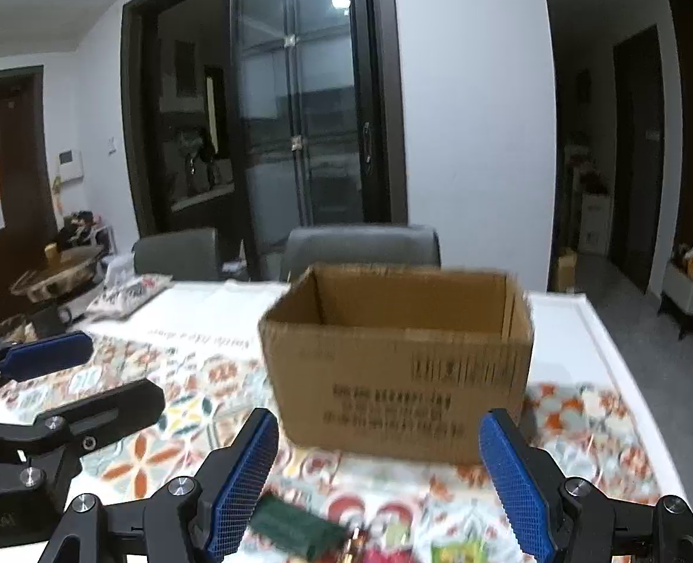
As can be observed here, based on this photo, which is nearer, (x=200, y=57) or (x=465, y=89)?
(x=465, y=89)

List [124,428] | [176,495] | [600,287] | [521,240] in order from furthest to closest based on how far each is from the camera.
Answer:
[600,287] → [521,240] → [124,428] → [176,495]

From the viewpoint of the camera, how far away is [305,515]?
0.268 metres

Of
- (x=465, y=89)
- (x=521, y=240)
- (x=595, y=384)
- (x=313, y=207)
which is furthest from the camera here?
(x=313, y=207)

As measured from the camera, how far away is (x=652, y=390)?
3.955 ft

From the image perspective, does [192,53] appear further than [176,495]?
Yes

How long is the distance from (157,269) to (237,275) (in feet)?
4.970

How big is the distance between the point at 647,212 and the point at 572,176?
110.3 cm

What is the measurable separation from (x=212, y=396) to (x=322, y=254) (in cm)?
45.6

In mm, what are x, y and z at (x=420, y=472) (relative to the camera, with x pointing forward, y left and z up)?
(316, -70, -185)

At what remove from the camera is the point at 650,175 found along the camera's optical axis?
1.982 metres

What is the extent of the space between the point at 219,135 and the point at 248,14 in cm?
224.3

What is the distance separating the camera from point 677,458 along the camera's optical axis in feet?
2.708

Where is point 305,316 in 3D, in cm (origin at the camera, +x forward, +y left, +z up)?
(41.5, 4.7, -4.0)

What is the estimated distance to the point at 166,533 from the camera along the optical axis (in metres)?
0.058

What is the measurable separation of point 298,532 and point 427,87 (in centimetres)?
142.4

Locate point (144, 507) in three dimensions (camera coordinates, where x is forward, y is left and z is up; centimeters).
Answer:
(6.7, 5.1, -5.3)

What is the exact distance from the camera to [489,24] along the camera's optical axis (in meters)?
1.065

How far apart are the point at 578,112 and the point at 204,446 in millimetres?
4254

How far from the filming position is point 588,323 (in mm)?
535

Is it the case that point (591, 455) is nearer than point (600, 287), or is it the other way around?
point (591, 455)

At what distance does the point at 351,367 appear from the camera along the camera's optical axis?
294mm

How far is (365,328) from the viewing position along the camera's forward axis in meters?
0.445
